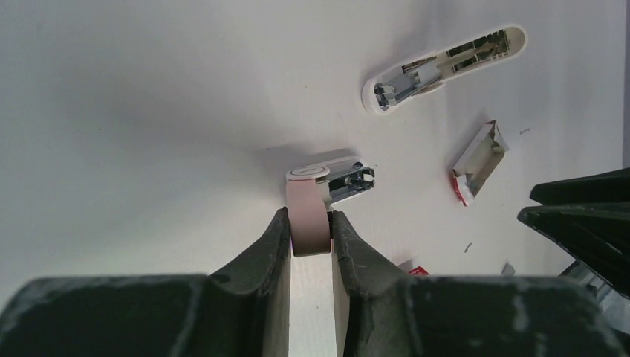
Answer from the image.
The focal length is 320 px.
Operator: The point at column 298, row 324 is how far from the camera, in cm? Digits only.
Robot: 20.9
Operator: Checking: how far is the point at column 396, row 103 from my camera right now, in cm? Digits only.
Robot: 22.6
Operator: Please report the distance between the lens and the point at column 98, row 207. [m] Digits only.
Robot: 0.146
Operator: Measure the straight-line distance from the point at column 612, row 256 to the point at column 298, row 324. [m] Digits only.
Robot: 0.208
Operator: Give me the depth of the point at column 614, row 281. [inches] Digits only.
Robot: 8.1
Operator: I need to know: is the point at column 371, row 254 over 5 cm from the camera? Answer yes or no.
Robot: Yes
